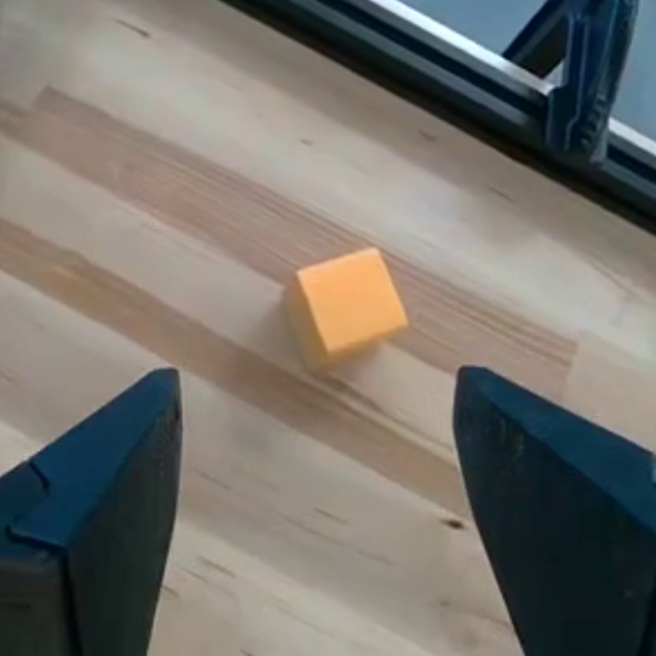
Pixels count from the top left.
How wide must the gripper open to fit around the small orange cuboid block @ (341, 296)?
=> 3.6 cm
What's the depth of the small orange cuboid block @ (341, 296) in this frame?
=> 23.8 cm
